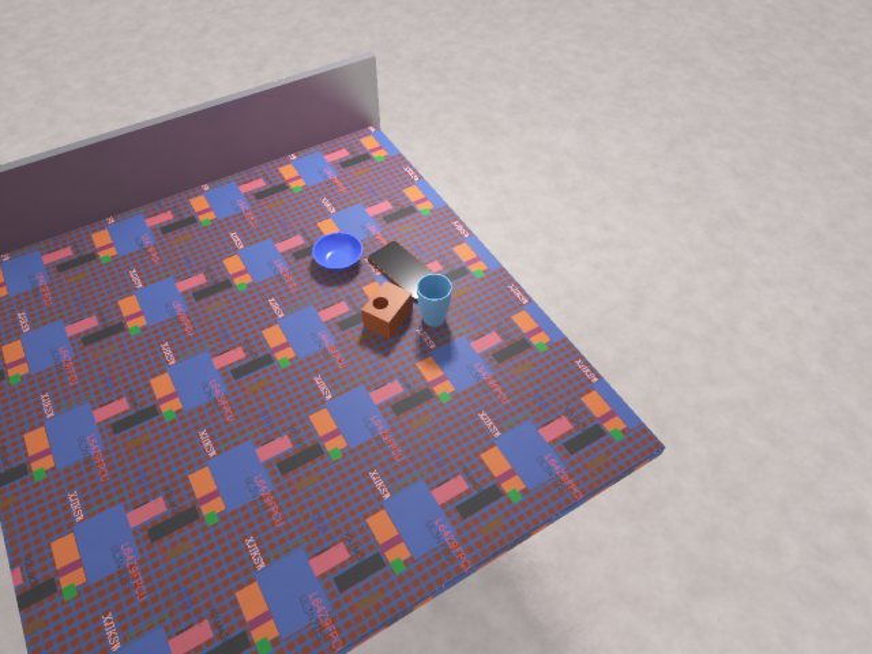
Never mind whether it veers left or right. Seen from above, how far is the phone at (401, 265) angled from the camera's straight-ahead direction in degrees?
43 deg

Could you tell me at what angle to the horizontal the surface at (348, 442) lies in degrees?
0 deg

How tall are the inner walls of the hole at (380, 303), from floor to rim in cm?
2cm

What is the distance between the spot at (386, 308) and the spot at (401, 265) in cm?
14cm

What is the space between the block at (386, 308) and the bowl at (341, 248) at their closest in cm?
8cm

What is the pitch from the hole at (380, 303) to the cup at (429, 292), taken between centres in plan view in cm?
9cm

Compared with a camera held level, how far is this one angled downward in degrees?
53 deg

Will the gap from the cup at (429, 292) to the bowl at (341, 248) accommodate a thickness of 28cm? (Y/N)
N

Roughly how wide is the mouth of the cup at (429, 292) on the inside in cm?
5cm

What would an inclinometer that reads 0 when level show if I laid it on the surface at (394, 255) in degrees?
0 deg

